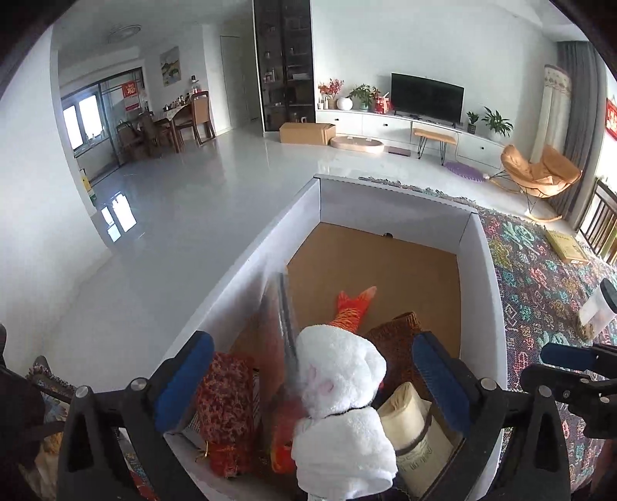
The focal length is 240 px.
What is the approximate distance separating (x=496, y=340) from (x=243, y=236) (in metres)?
1.458

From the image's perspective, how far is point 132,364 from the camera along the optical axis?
862mm

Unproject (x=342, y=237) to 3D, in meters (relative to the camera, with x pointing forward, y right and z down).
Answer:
(0.426, 0.055, -0.048)

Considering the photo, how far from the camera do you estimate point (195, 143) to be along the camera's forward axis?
10.858ft

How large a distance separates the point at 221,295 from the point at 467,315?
31.4 centimetres

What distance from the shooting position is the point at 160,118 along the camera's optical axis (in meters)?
2.785

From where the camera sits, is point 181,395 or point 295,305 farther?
point 295,305

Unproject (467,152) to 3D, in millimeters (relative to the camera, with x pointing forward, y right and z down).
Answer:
(2079, 1796, -1300)

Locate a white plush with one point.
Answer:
(339, 370)

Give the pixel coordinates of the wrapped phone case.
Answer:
(280, 320)

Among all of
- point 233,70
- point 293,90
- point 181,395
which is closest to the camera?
point 181,395

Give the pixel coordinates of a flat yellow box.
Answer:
(567, 247)

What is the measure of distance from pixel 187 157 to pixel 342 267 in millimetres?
3402

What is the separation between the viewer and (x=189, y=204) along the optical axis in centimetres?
184.0

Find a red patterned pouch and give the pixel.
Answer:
(228,401)

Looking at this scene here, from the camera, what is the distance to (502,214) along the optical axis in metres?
0.508

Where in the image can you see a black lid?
[609, 292]

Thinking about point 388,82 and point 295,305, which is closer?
point 295,305

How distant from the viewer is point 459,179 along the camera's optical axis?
74.62 inches

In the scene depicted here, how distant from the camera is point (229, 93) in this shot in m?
3.145

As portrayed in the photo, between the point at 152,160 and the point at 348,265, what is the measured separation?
13.571 ft

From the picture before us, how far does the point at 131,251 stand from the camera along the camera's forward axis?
145.6 centimetres

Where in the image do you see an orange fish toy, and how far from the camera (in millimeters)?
[353, 308], 305 millimeters
